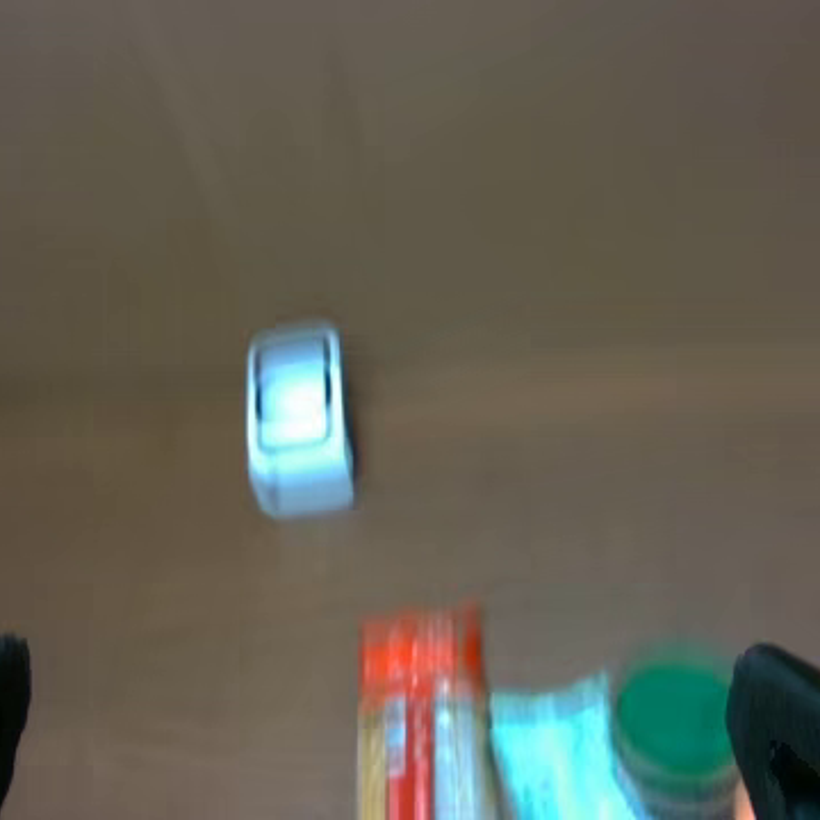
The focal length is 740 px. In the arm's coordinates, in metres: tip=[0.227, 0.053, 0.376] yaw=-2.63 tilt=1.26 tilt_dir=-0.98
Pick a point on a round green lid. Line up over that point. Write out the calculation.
Round green lid: at (670, 702)
Where the gripper would land: below the picture
Gap right in the picture ≈ 0.082 m
Gap up in the picture ≈ 0.132 m
Picture right, in the arm's axes = (cos(yaw), sin(yaw)) = (cos(-2.63), sin(-2.63)) = (-0.872, -0.490)
Picture up, in the arm's axes = (-sin(yaw), cos(yaw)) = (0.490, -0.872)
Move = gap right · picture right + gap up · picture up = 0.082 · (-0.872, -0.490) + 0.132 · (0.490, -0.872) = (-0.007, -0.155) m
New position = tip + move = (0.227, 0.053) + (-0.007, -0.155) = (0.220, -0.102) m
Length of the move = √((-0.007)² + (-0.155)²) = 0.155 m
Lined up to begin with (within 0.02 m)? 0.155 ≥ 0.02, so no
